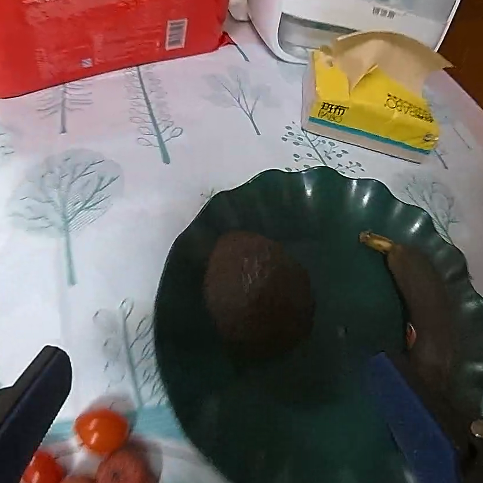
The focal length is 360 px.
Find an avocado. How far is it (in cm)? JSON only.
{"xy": [257, 298], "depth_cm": 17.1}
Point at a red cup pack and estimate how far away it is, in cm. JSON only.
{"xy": [97, 14], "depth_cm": 26.5}
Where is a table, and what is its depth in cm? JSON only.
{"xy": [16, 217], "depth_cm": 23.8}
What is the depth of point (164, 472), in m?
0.17
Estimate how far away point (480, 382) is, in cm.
18.0
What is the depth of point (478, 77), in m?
1.28
